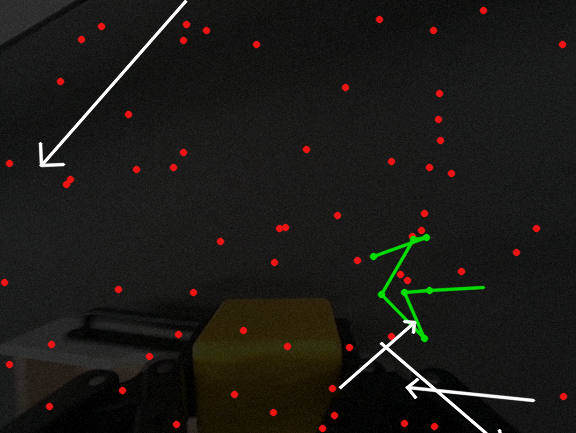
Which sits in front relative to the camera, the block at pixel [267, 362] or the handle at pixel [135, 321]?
the block
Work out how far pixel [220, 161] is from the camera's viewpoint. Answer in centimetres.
44.9 centimetres
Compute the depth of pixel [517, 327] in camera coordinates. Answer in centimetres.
40.8 centimetres
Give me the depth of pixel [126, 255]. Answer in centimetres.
50.7 centimetres
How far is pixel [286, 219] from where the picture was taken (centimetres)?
44.4 centimetres
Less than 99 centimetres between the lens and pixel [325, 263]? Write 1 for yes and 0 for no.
1
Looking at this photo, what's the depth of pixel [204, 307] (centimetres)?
49.5 centimetres
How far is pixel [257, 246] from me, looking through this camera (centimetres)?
45.9 centimetres
